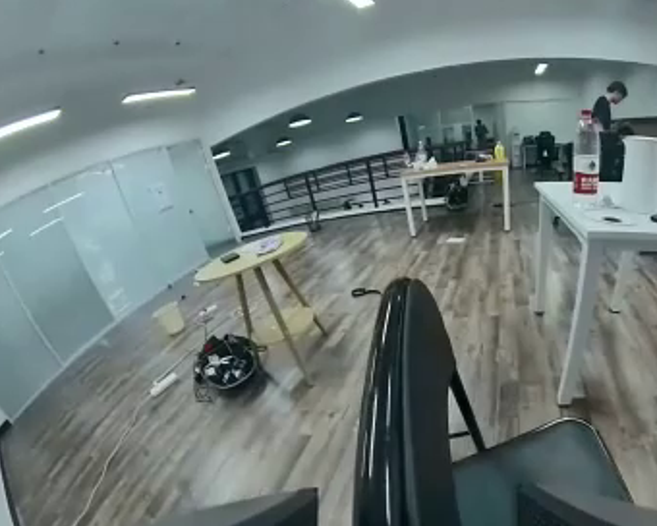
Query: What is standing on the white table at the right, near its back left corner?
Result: It's a clear plastic bottle with a red label and a red cap.
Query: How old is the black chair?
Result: Can't tell from the photo.
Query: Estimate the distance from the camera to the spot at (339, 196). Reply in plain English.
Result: 5.51 m, roughly.
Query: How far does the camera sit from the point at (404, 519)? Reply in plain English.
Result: Around 0.07 m.
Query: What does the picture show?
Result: A wide, tilted view of a large office-like room with a wood-look floor, several tables, a black chair up close, frosted glass panels on the left and a person standing at the right.
